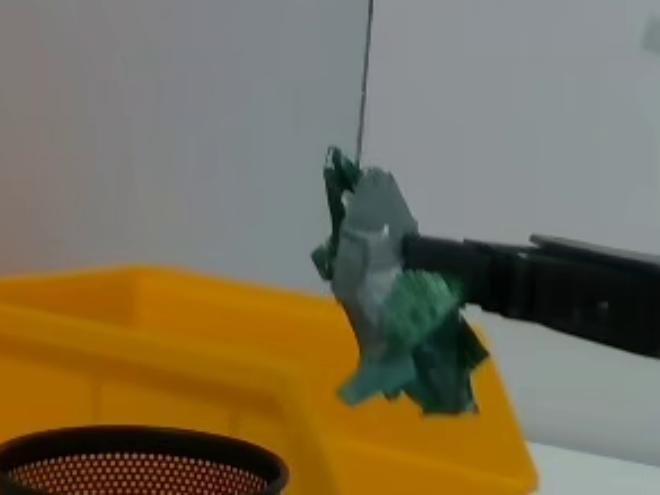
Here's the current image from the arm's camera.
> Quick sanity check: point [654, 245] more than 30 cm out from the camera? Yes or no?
yes
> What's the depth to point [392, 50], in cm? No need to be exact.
Somewhere near 91 cm.
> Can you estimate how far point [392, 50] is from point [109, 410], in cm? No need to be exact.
Just about 46 cm.
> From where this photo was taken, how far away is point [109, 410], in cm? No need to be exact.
I'd say 50 cm.
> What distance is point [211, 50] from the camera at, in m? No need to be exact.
Around 0.76 m.
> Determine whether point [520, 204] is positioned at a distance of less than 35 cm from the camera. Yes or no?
no
